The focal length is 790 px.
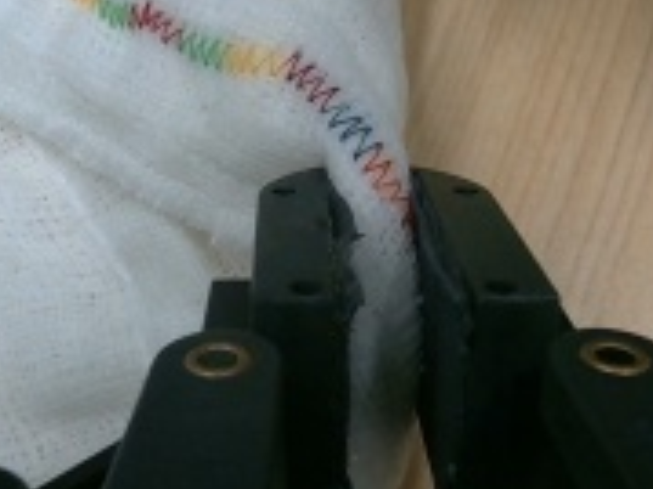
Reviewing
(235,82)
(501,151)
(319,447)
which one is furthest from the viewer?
(501,151)

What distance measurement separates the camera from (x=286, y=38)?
10.3 centimetres

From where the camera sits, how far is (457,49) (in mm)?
140

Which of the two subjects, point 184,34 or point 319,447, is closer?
point 319,447

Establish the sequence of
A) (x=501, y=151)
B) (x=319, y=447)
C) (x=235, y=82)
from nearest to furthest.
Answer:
(x=319, y=447)
(x=235, y=82)
(x=501, y=151)

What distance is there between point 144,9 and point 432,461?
7.4cm

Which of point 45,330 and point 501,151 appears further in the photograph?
point 501,151

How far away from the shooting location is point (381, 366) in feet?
0.30

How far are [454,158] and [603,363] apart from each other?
0.06 m

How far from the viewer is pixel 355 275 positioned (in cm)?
9.4

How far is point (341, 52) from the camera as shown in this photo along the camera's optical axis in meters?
0.10

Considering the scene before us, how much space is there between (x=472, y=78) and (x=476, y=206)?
5.1 cm

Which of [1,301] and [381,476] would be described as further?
[1,301]

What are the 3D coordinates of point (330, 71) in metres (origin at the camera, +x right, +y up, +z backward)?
(0.000, 0.022, -0.100)

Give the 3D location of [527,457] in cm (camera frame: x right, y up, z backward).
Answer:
(2.0, -2.2, -8.0)

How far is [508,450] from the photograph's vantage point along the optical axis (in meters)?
0.08

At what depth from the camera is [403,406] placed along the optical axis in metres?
0.10

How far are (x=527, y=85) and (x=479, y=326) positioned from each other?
7.2cm

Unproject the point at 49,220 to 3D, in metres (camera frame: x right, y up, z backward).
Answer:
(-0.042, 0.004, -0.119)

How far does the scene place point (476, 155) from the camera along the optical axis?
0.434 ft

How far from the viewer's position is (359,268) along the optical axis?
0.309 feet
